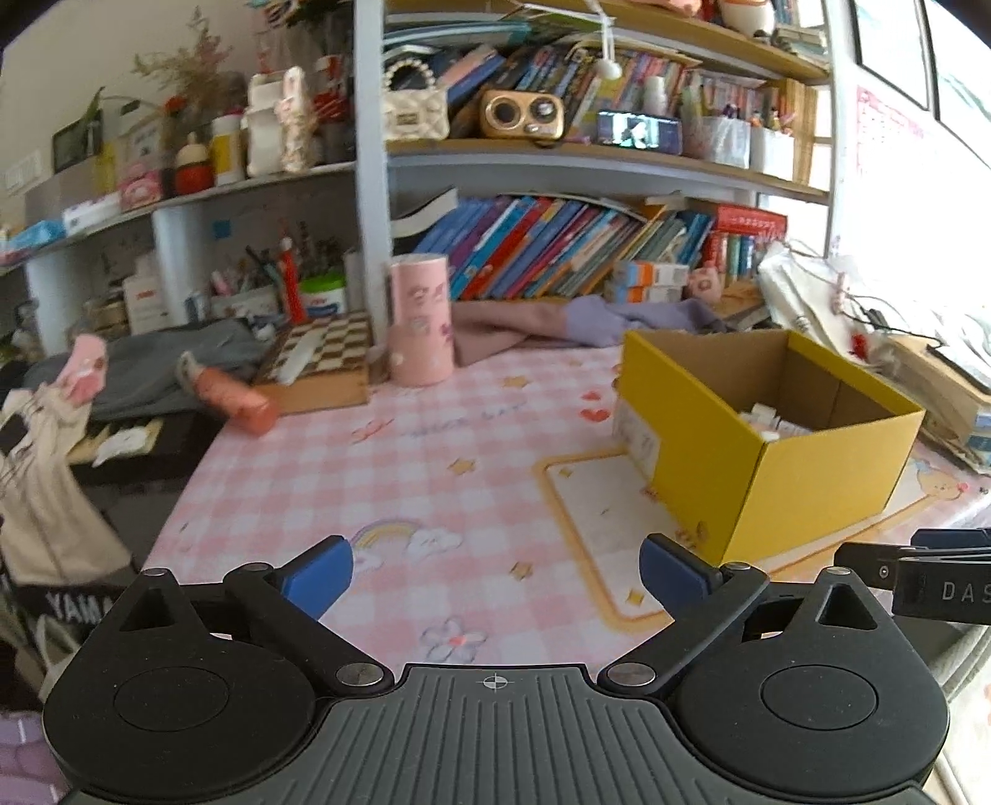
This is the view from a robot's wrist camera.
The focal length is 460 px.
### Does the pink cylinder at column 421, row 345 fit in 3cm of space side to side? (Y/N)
N

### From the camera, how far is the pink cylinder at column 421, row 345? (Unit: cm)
Close to 55.3cm.

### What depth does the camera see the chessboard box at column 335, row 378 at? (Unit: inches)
Maybe 20.3in.

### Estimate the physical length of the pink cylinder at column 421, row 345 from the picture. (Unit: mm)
Maybe 163mm.

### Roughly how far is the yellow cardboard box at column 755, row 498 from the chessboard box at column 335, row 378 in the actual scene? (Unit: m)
roughly 0.447m

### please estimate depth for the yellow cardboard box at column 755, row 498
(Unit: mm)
I'd say 266mm.

